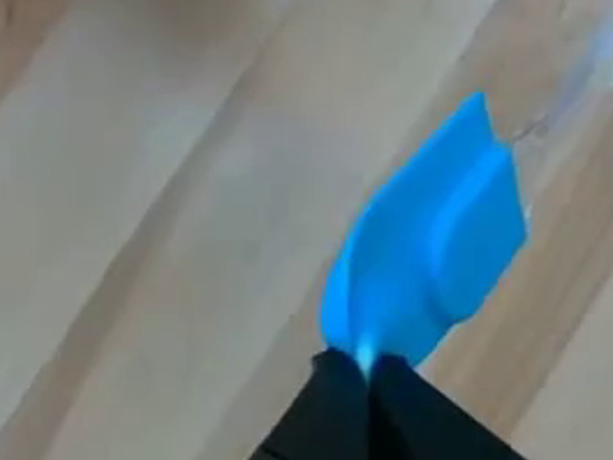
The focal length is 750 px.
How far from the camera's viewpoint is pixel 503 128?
215 millimetres

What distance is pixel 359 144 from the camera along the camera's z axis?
204 mm

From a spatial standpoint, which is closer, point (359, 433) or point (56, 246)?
point (359, 433)

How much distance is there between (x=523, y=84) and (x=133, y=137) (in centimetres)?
11.1

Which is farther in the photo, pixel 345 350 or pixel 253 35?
pixel 253 35

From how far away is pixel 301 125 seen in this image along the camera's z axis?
199 mm

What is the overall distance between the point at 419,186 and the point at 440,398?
0.128 ft

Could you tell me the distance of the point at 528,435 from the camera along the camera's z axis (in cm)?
22.2

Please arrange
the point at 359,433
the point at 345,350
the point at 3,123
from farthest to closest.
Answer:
the point at 3,123
the point at 345,350
the point at 359,433

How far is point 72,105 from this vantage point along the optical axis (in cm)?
18.4

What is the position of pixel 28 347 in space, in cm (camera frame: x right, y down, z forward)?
(-6.9, 2.9, 18.4)

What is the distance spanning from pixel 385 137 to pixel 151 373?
8.8 centimetres

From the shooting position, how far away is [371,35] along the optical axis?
203 mm

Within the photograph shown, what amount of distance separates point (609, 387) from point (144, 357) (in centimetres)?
14.1

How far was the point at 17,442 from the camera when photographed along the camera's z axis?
18.4 centimetres

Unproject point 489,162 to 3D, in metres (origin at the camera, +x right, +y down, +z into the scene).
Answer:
(0.030, -0.011, 0.125)

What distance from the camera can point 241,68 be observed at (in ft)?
0.638
